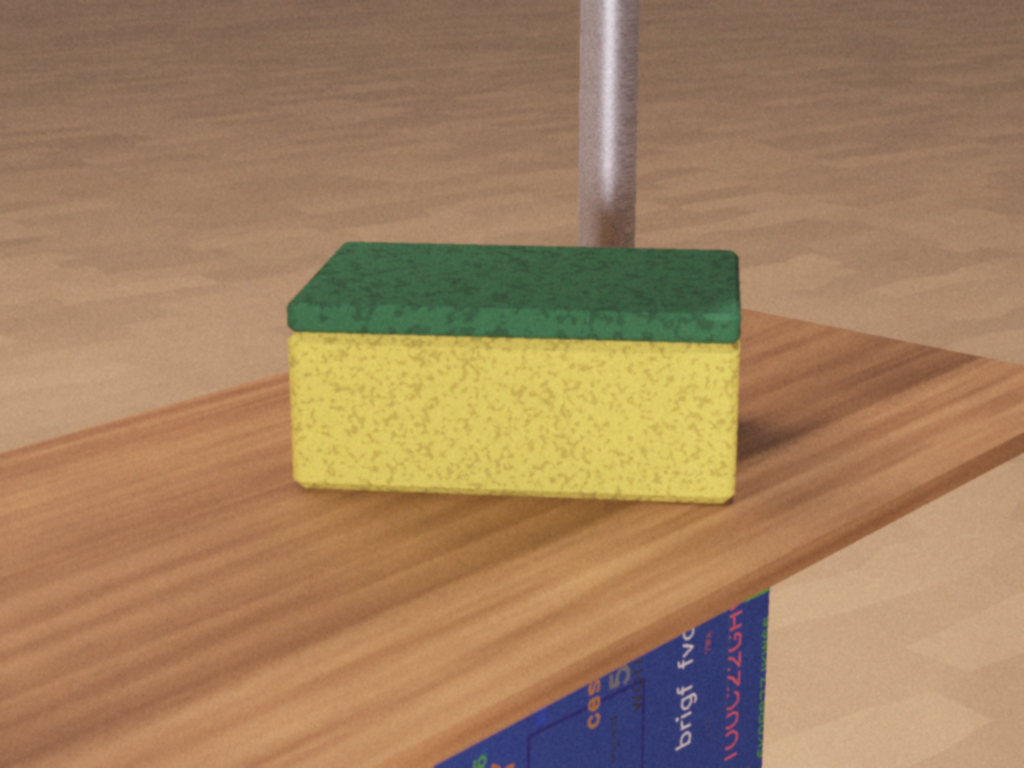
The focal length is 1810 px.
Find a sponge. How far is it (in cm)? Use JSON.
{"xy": [518, 371], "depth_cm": 35.5}
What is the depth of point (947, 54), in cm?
315.9
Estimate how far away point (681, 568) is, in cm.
32.9
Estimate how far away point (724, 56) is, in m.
3.136
